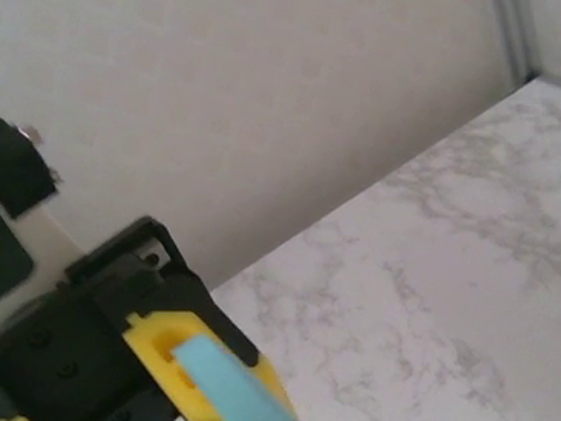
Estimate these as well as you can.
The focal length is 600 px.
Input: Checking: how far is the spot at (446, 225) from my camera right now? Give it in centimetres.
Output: Roughly 65.7 cm.
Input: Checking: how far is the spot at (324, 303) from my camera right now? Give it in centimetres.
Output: Roughly 65.1 cm.
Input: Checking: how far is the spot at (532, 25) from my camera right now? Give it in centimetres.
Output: Roughly 79.9 cm.
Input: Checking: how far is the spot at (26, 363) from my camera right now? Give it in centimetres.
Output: Roughly 18.2 cm.
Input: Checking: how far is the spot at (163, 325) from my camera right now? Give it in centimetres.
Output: Roughly 17.4 cm.
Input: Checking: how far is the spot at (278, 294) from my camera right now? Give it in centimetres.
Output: Roughly 70.0 cm.
